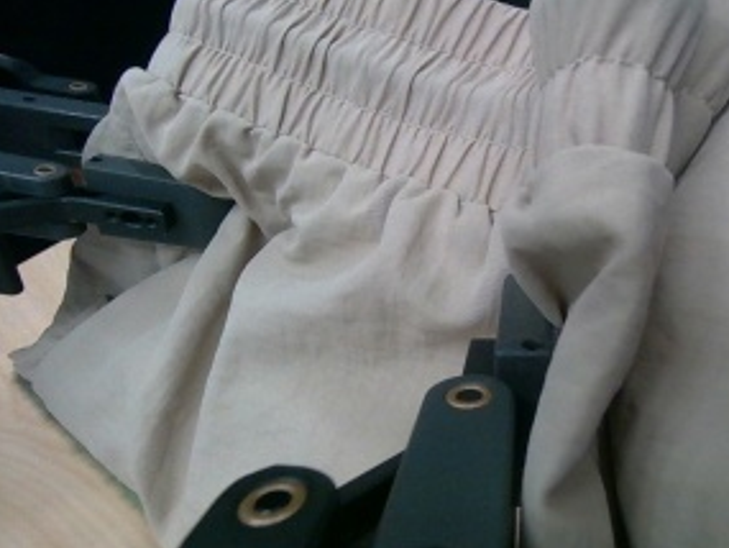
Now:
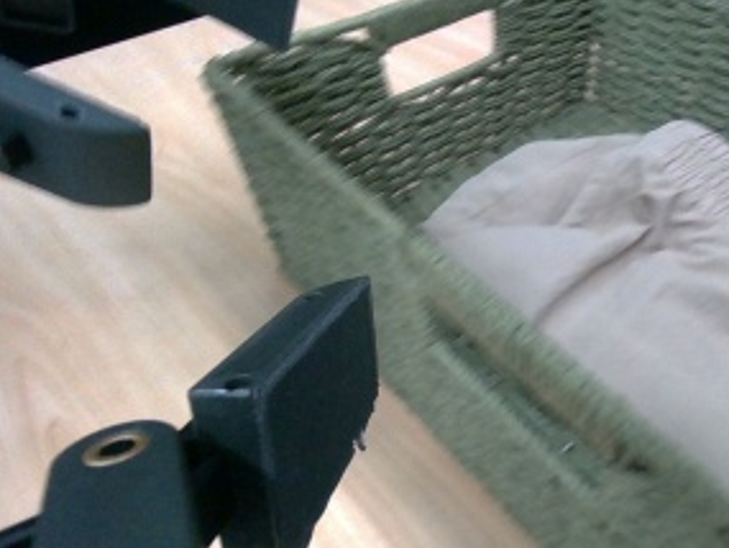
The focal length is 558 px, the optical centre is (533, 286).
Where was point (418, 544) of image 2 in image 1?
out of view
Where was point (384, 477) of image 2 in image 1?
out of view
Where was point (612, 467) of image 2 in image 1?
out of view
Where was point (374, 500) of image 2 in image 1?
out of view
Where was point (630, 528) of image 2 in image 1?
out of view
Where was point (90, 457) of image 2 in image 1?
on the gripper
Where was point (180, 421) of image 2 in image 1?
out of view
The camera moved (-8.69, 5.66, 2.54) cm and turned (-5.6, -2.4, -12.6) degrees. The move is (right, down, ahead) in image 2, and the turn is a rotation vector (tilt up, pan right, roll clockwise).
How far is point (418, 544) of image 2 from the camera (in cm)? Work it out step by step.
Match in image 1: out of view, so can't triangulate
Estimated depth ≈ 22.3 cm
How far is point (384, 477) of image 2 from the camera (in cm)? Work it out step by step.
Match in image 1: out of view, so can't triangulate
Estimated depth ≈ 24.0 cm
